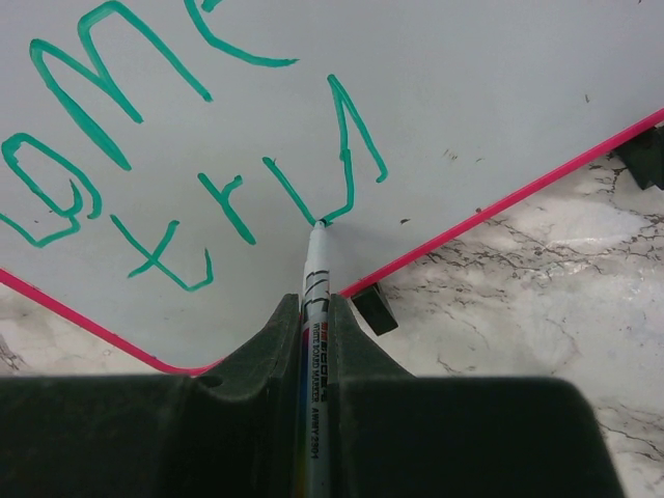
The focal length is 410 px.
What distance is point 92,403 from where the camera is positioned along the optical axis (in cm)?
3.5

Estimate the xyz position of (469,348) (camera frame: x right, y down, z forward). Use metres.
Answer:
(0.073, 0.053, 0.221)

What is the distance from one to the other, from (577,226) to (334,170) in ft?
0.43

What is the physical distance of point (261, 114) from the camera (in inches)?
6.00

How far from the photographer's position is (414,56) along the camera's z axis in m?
0.15

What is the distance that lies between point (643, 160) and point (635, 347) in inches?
3.57

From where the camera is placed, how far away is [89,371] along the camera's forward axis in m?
0.29

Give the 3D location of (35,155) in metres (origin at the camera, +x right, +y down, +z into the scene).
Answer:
(-0.110, -0.035, 0.148)

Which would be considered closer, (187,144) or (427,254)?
(187,144)

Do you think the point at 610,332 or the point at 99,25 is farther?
the point at 610,332

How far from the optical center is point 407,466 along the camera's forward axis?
3.2cm

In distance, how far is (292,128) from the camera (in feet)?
0.52

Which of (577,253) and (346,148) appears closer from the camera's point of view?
(346,148)

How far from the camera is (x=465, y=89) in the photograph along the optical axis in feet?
0.52

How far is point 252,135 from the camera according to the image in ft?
0.52

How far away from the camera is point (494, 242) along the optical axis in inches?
8.60

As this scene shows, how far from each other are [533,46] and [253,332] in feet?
0.61

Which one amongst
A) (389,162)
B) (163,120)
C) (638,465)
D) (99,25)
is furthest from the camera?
(638,465)

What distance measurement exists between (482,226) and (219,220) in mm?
137

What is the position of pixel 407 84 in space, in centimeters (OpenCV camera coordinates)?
(2.7, -6.3, 15.4)

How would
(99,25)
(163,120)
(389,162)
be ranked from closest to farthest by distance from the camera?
(99,25), (163,120), (389,162)

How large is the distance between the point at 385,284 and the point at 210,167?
0.388 ft

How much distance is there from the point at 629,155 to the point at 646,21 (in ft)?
0.20
